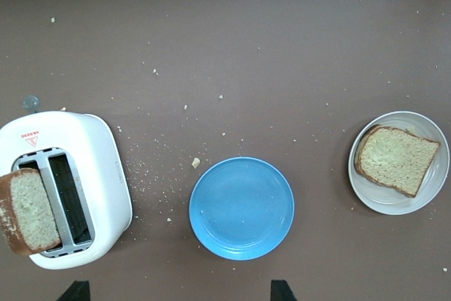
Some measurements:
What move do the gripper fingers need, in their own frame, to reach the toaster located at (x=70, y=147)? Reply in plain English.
Estimate: 6.5 inches to the left, 2.8 inches up and 10.0 inches forward.
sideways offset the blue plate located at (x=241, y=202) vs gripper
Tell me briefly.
I'd say 3.4 inches to the right.
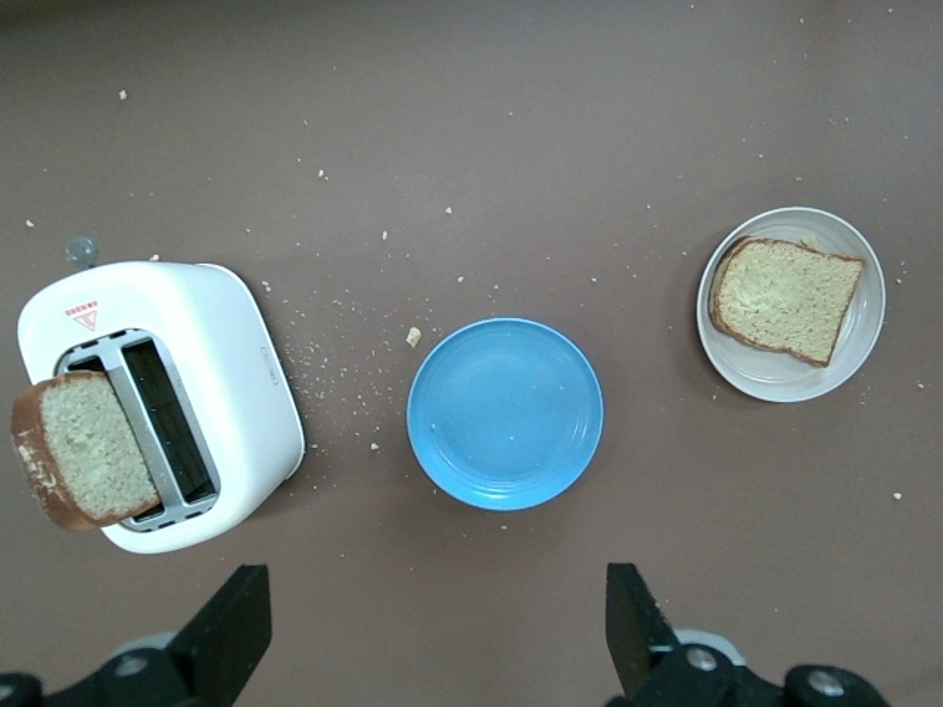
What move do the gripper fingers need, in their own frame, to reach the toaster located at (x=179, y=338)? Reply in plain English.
Estimate: 8.2 inches to the left, 2.2 inches up and 10.2 inches forward.
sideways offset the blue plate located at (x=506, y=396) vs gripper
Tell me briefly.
I'd say 1.6 inches to the right.
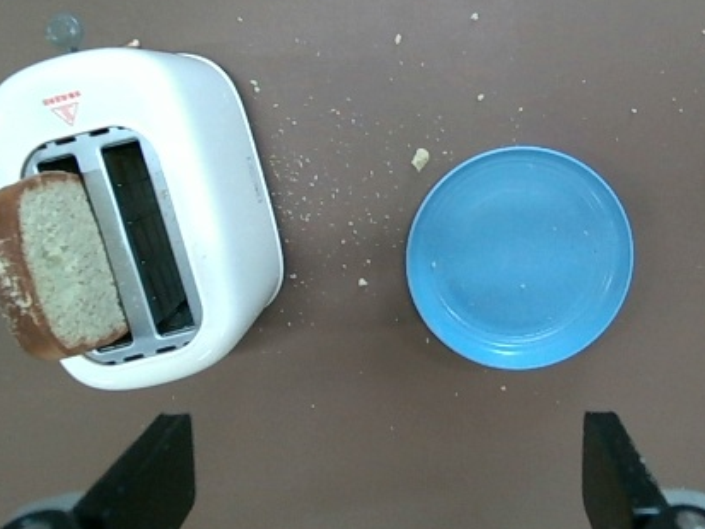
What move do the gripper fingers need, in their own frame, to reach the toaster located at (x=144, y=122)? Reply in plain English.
Estimate: 6.7 inches to the left, 2.9 inches up and 10.0 inches forward.
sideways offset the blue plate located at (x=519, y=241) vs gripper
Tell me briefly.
I'd say 3.4 inches to the right.
